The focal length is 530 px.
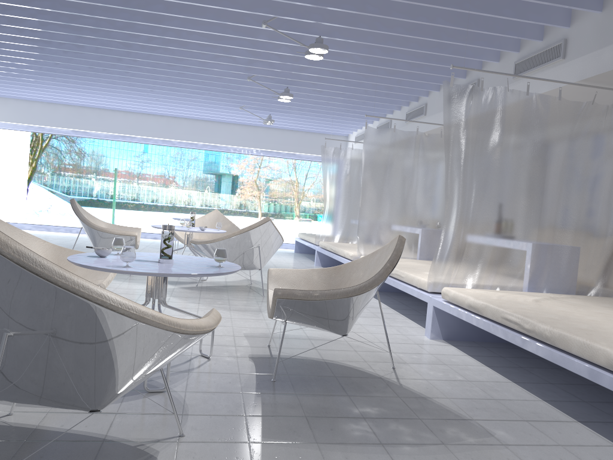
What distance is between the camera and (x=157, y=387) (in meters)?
2.38

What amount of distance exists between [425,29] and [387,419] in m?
3.62

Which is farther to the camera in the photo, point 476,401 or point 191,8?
point 191,8

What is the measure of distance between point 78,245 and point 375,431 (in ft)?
23.4

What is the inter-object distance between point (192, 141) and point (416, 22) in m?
6.97

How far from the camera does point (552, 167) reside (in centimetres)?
398

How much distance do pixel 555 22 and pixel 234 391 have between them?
12.1ft

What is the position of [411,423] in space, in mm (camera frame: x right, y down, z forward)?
(441, 810, 2229)

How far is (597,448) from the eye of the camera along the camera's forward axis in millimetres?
2129

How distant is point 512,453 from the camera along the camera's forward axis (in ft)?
6.61

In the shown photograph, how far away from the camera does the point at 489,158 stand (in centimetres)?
389

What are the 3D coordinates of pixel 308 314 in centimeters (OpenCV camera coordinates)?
(1, 41, 260)

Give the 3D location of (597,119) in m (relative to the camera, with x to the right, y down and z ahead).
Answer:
(2.21, -0.84, 4.03)

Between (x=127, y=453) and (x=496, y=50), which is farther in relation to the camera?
(x=496, y=50)

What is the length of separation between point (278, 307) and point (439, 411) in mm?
875

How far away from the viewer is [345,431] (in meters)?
2.08

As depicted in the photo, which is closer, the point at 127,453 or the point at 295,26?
the point at 127,453

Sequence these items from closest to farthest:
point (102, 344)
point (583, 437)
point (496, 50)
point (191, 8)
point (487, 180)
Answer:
1. point (102, 344)
2. point (583, 437)
3. point (487, 180)
4. point (191, 8)
5. point (496, 50)

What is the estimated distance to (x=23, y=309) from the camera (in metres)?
1.33

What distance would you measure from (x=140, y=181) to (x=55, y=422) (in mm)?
10734

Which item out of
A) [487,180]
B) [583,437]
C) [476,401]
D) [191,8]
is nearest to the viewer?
[583,437]

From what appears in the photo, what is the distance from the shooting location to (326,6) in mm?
4177

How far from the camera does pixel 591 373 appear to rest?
2.22 metres
